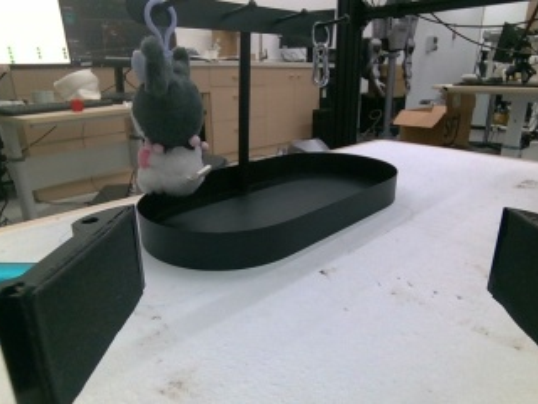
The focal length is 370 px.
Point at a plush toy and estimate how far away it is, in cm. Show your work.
Pixel: (167, 113)
Endpoints: (164, 50), (175, 194)
Size in the image = √((175 - 164)² + (194 - 50)²) = 144 px
Real size ≈ 11.7 cm
Distance from the camera = focal length × real size / size in the image = 370 × 11.7 / 144 = 30.1 cm
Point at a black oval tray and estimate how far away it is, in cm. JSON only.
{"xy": [268, 206], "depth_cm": 38.5}
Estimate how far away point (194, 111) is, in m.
0.304
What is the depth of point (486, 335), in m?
0.196
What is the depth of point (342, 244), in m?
0.301
